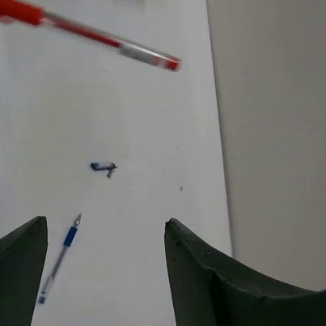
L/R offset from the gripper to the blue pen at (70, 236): 6cm to the left
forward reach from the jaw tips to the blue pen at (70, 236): 16cm
